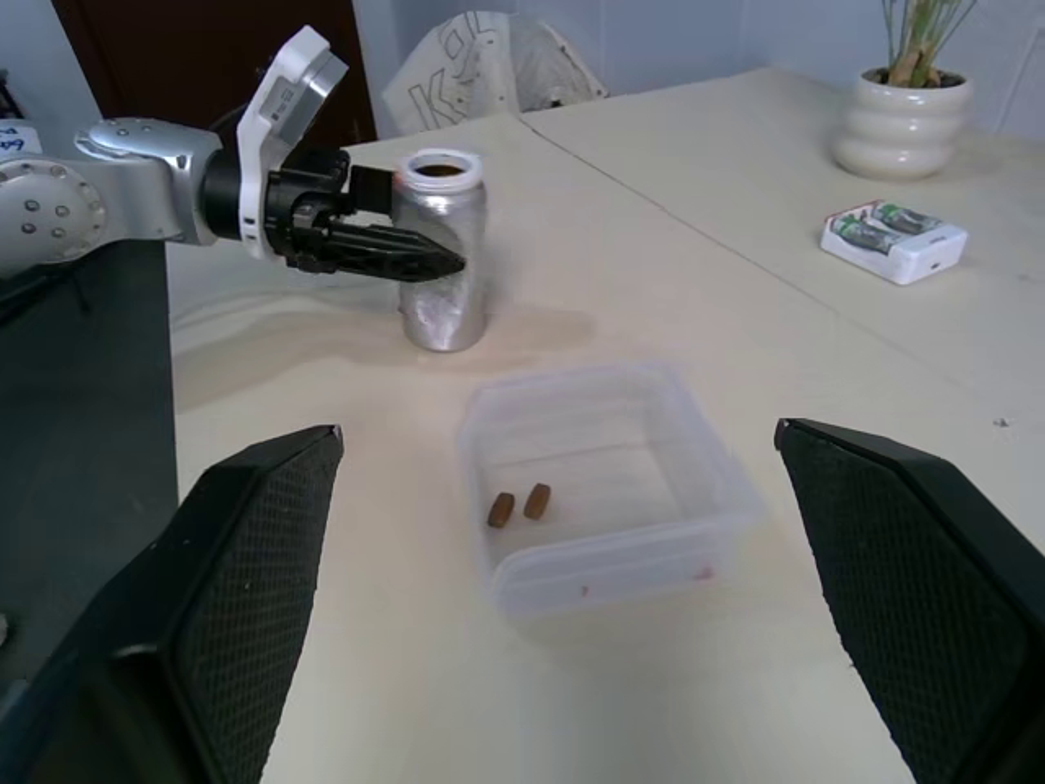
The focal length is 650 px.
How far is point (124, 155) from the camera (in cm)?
32.9
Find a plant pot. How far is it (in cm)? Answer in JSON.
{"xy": [898, 134], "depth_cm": 58.4}
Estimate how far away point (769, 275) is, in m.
0.48
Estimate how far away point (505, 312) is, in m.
0.45
